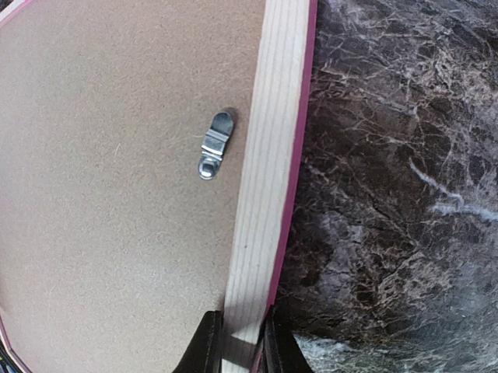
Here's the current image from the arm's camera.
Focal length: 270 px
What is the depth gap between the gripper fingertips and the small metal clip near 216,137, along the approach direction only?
About 1.1 in.

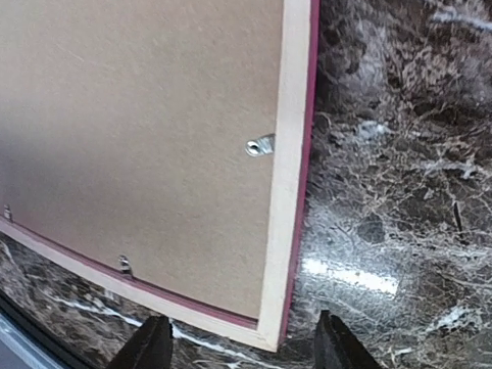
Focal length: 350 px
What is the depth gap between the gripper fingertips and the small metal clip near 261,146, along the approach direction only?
About 4.4 in.

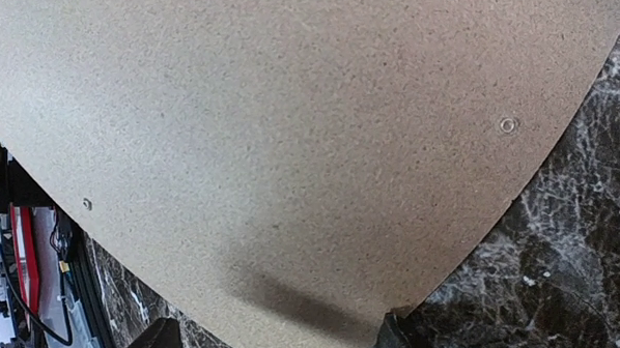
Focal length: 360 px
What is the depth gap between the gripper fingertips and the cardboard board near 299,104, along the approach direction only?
About 1.5 in.

